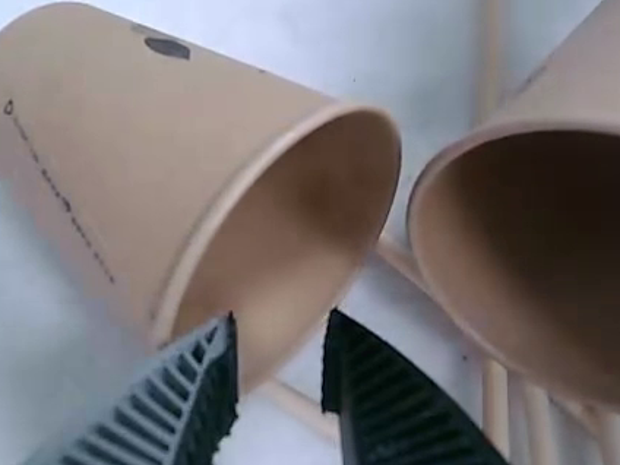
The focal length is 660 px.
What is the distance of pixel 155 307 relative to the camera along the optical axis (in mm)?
103

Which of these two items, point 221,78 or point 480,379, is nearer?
point 221,78

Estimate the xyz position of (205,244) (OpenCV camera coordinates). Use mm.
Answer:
(-16, 2, 98)

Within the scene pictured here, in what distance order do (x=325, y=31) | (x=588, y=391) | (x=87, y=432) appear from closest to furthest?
1. (x=87, y=432)
2. (x=588, y=391)
3. (x=325, y=31)

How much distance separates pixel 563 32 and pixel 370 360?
0.12 m

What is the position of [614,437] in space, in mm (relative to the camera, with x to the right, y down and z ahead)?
(65, 44, 151)

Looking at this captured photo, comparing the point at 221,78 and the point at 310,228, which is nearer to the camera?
the point at 221,78

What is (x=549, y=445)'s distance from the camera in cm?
15.1

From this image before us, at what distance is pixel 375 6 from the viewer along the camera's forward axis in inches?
7.65

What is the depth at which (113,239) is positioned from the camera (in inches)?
4.34

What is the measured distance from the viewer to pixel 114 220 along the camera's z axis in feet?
0.36

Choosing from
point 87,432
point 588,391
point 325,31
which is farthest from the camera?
point 325,31

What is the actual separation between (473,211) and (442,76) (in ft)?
0.20

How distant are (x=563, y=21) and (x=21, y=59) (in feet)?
0.47

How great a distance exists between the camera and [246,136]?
10.1 cm

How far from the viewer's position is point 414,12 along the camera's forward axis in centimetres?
19.3

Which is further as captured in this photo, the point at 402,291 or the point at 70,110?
the point at 402,291

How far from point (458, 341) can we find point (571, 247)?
1.27 inches

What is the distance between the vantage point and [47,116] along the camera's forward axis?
0.407 feet

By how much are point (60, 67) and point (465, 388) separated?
4.40 inches

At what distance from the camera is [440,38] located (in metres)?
0.19

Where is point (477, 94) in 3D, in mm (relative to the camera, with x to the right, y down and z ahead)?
(45, -38, 183)
